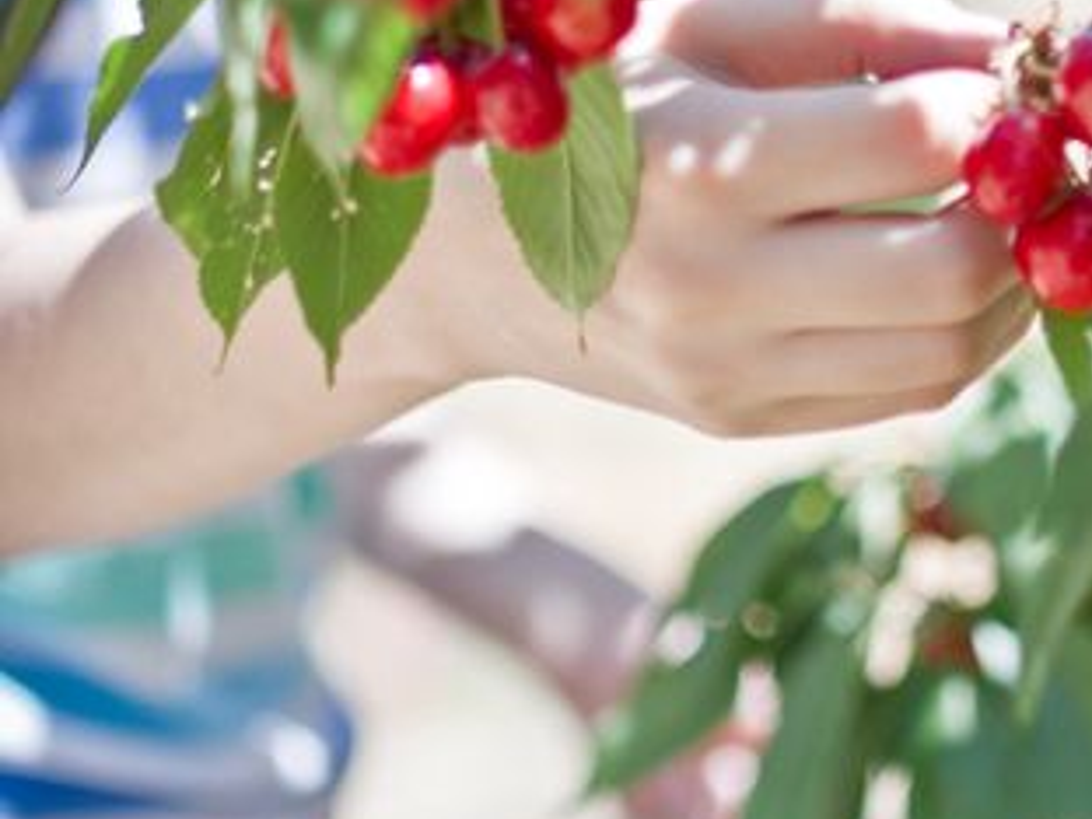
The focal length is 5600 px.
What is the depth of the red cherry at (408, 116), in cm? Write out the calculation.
Edge pixels: (445, 57), (380, 176)
Physical size ≈ 2.2 cm
Size in pixels = √((445 − 380)² + (176 − 57)²) = 136 px
Distance = focal length × physical size / size in pixels = 5600 × 2.2 / 136 = 90.6 cm
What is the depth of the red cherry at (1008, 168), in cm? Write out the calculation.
Edge pixels: (1053, 112), (980, 214)
Physical size ≈ 2.2 cm
Size in pixels = √((1053 − 980)² + (214 − 112)²) = 125 px
Distance = focal length × physical size / size in pixels = 5600 × 2.2 / 125 = 98.6 cm
